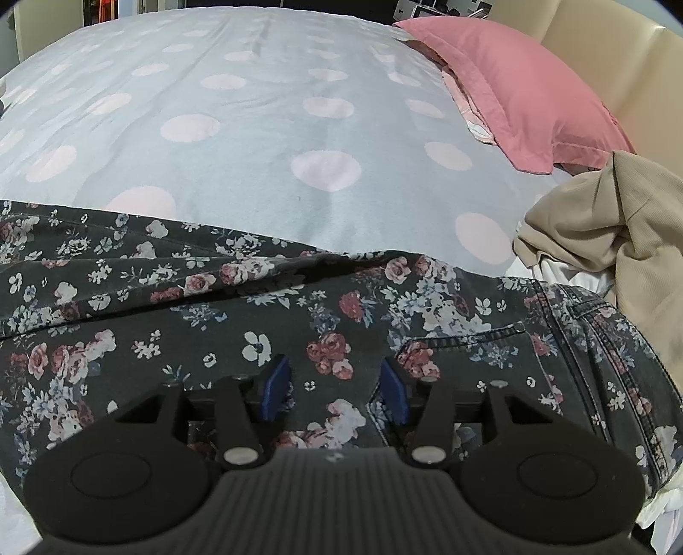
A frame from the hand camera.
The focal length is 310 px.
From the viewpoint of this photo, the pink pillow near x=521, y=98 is 18.2 in away.
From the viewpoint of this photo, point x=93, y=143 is 10.8 in away.
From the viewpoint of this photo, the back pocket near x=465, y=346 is 7.6 in away.
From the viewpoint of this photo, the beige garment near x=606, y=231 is 9.1 in away.
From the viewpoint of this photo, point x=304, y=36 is 24.8 in away.
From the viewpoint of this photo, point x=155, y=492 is 1.8 in away.
